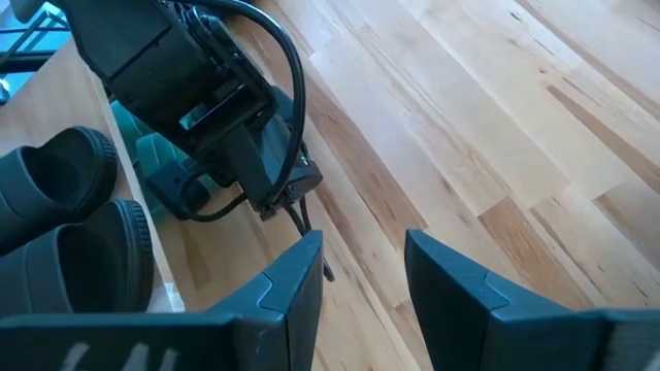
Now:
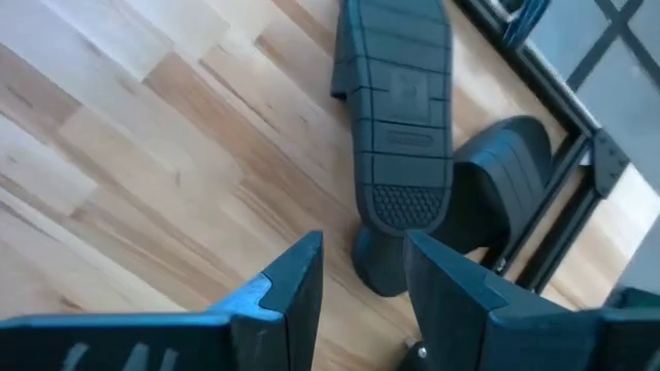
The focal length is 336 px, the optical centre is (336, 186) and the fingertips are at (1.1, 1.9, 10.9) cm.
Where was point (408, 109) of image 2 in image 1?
out of view
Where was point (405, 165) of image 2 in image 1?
out of view
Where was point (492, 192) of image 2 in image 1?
out of view
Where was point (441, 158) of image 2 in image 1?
out of view
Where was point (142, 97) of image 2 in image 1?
[474, 230]
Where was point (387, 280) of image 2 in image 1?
out of view
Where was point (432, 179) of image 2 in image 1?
out of view
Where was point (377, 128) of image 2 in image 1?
out of view
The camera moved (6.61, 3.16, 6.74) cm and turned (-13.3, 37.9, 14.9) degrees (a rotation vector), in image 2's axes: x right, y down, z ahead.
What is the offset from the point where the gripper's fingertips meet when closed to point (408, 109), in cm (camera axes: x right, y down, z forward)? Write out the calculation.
Same point in image 1: out of view, so can't triangulate
Depth by eye ~ 27.5 cm
Right of the camera = (x - centre x) * depth / focal length = (408 - 336) * 27.5 / 336 = 5.9 cm
Down from the camera = (y - centre y) * depth / focal length = (109 - 186) * 27.5 / 336 = -6.3 cm
Offset = (right, down, depth) - fingertips = (5.9, -6.3, 27.5) - (1.1, 1.9, 10.9) = (4.8, -8.2, 16.6) cm
Between the fingers? no
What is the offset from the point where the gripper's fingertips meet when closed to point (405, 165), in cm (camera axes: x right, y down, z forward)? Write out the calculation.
Same point in image 1: out of view, so can't triangulate
Depth by eye ~ 27.1 cm
Right of the camera = (x - centre x) * depth / focal length = (405 - 336) * 27.1 / 336 = 5.6 cm
Down from the camera = (y - centre y) * depth / focal length = (165 - 186) * 27.1 / 336 = -1.7 cm
Offset = (right, down, depth) - fingertips = (5.6, -1.7, 27.1) - (1.1, 1.9, 10.9) = (4.5, -3.6, 16.2) cm
Between the fingers? no
